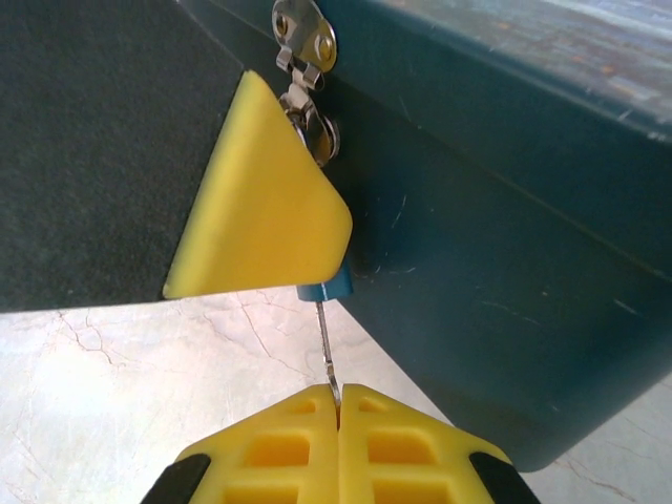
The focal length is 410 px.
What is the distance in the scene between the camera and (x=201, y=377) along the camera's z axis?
19.2 cm

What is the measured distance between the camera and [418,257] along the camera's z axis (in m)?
0.092

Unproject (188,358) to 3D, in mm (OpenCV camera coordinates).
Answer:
(-69, 51, 199)

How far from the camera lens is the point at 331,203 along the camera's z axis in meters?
0.082

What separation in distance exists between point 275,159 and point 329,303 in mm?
133

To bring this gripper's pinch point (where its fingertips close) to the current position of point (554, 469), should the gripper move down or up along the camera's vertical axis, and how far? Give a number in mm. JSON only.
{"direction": "down", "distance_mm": 39}

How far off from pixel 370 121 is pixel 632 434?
14.1cm

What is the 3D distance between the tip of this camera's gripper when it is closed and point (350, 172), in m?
0.054

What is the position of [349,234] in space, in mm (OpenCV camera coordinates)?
(4, -4, 93)

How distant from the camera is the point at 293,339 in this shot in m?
0.188

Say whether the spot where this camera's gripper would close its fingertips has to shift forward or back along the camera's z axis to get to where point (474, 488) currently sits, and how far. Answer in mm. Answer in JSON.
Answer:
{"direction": "back", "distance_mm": 37}

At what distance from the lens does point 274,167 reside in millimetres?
63

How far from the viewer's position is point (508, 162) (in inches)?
2.40

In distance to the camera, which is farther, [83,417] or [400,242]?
[83,417]

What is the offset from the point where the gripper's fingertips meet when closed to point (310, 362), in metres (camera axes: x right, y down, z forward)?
(-0.011, 0.013, 0.089)

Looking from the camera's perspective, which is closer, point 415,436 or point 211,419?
point 415,436

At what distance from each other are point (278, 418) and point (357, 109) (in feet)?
0.201

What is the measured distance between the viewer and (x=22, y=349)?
230mm

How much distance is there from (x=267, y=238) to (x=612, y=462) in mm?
145

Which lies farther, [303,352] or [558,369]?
[303,352]

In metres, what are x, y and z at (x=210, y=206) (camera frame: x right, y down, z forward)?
(-0.017, -0.007, 0.057)

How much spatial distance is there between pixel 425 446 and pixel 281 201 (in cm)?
4.8

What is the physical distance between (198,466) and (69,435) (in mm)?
182

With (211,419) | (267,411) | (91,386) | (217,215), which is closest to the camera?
(217,215)

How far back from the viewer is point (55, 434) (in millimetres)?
200

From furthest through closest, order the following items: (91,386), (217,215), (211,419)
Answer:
(91,386) > (211,419) > (217,215)

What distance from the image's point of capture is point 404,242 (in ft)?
0.307
